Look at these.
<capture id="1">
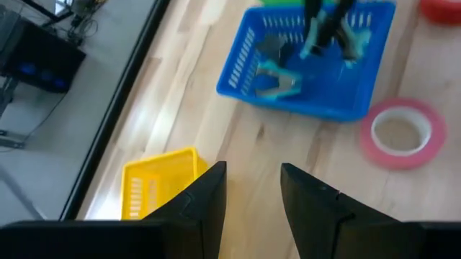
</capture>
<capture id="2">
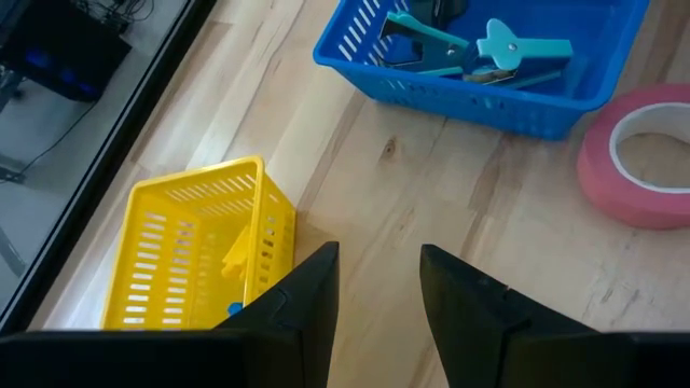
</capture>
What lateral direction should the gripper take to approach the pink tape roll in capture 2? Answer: Right
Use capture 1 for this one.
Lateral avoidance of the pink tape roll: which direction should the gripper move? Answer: Left
